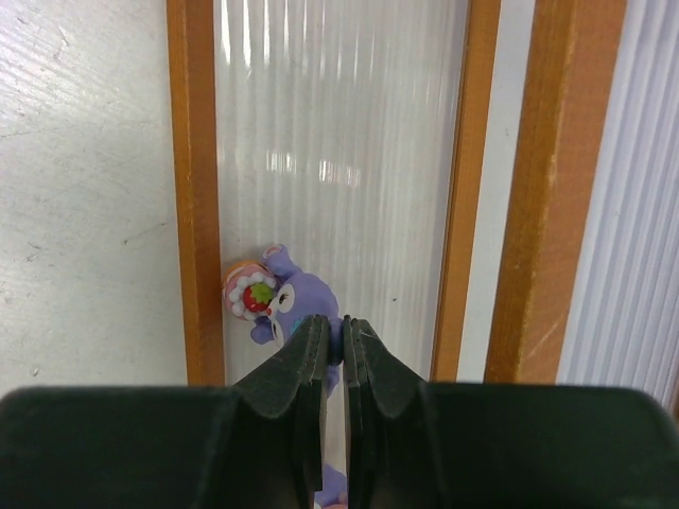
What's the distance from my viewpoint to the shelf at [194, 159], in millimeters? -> 174 mm.
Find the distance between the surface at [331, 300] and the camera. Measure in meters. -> 0.185 m.
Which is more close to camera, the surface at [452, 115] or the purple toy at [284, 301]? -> The purple toy at [284, 301].
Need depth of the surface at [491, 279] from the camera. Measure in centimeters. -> 31.2 cm.
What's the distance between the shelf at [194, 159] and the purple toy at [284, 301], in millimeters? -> 71 mm.
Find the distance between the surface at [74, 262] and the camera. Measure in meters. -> 0.181 m.
